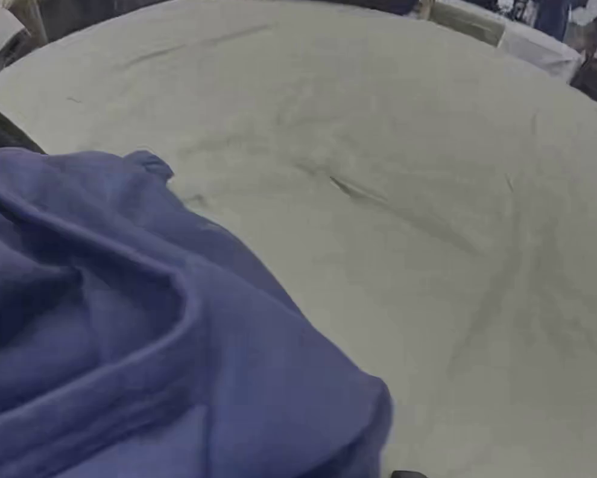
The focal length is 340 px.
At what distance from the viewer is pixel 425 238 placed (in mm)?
163

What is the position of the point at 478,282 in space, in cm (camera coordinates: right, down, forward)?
(8.4, 1.7, 14.5)

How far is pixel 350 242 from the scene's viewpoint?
0.517 feet

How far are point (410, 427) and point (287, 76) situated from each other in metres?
0.302

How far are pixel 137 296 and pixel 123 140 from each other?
0.604ft

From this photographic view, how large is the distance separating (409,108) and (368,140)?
0.259 ft

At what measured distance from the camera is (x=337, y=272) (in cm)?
14.5

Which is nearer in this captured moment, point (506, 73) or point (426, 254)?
point (426, 254)

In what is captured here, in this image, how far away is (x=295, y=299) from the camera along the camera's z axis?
0.442ft

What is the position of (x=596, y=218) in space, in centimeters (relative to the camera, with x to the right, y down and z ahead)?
(22.5, -3.3, 20.0)

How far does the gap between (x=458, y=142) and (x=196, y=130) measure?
0.187 metres

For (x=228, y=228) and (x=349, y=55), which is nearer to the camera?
(x=228, y=228)

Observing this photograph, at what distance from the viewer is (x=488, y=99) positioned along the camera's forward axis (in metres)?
0.325

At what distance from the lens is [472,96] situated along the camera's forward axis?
32.2 cm

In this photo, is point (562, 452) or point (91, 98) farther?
point (91, 98)

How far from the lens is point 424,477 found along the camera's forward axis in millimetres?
72

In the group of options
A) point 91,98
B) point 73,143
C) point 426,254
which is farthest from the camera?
point 91,98

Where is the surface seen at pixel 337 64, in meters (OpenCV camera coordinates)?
(0.038, -0.187, 0.339)

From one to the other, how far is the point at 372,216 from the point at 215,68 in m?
0.256

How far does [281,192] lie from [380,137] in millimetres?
92

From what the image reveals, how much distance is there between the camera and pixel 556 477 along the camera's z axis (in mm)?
82

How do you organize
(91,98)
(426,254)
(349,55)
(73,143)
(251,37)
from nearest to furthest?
1. (426,254)
2. (73,143)
3. (91,98)
4. (349,55)
5. (251,37)

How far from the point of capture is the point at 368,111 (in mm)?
258
